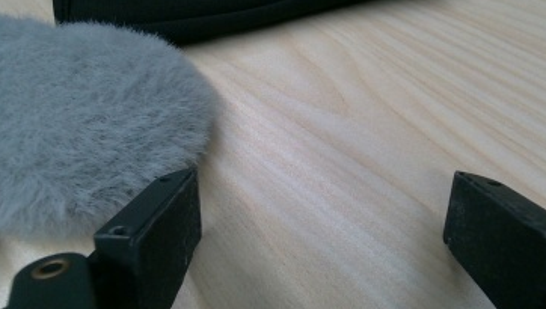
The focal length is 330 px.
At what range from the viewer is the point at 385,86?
135 mm

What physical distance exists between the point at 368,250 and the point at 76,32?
12.4 centimetres

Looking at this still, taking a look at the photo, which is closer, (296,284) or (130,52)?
(296,284)

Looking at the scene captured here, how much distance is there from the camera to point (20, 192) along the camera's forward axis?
95 mm

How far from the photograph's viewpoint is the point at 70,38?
4.60 inches

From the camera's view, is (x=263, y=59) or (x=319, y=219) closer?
(x=319, y=219)

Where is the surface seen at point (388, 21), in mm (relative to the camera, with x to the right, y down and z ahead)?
(55, -63, 155)

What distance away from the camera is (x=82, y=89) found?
0.352 feet

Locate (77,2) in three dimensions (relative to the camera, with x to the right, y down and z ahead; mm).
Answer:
(-79, -61, 138)

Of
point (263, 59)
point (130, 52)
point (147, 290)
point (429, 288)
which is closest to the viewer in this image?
point (147, 290)

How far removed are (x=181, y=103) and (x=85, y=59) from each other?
0.034 meters

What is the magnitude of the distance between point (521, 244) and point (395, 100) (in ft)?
0.260

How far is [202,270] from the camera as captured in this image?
10.0cm

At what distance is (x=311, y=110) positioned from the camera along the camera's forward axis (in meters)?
0.130

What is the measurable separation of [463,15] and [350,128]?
9.2cm

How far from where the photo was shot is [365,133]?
0.123 metres

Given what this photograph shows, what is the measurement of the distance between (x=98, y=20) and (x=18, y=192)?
0.075 m

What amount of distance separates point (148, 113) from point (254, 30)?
0.071m

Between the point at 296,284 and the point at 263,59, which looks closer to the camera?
the point at 296,284

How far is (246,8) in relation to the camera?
0.150m

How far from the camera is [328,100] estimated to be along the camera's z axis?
132 millimetres

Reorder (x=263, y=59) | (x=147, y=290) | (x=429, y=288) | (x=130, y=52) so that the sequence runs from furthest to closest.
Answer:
(x=263, y=59), (x=130, y=52), (x=429, y=288), (x=147, y=290)

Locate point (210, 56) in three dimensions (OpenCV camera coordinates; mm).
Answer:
(-27, -43, 147)
